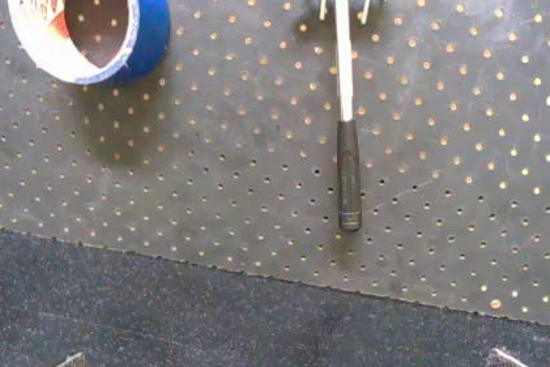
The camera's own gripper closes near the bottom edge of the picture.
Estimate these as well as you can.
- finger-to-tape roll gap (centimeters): 27
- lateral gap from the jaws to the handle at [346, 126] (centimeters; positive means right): +4
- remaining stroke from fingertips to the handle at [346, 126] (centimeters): 23
